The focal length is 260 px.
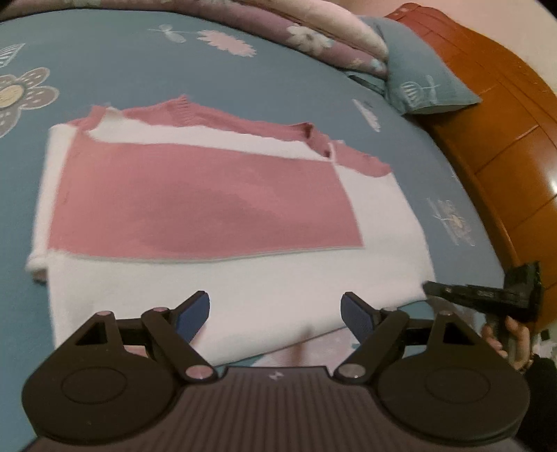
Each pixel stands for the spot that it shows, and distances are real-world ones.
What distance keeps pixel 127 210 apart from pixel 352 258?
0.221m

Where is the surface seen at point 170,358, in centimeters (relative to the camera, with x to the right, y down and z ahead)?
(-3.2, 3.7, 6.8)

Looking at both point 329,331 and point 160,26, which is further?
point 160,26

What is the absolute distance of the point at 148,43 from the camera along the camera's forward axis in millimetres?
338

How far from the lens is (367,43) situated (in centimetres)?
69.8

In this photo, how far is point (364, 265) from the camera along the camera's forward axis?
0.274 m

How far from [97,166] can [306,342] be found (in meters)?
0.226

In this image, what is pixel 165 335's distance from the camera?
0.079 m

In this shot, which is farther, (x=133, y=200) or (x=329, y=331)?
(x=329, y=331)

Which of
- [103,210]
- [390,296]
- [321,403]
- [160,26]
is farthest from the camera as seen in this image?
[160,26]

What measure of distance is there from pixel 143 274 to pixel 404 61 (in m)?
1.064

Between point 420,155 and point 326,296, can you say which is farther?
point 420,155

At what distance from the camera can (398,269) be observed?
299 millimetres

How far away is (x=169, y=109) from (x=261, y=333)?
0.251m

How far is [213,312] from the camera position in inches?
6.97

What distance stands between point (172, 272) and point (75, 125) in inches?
7.00

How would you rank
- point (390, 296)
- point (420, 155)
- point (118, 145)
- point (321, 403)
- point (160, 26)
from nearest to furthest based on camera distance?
point (321, 403) → point (118, 145) → point (390, 296) → point (160, 26) → point (420, 155)

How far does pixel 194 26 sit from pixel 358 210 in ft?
1.924

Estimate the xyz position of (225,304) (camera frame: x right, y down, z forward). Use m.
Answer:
(-0.037, 0.051, 0.184)

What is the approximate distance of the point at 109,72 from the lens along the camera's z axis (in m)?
0.258

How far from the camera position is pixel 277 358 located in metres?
0.181

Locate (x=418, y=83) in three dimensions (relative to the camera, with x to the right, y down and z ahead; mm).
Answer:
(526, -557, 725)

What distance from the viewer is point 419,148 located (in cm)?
67.7
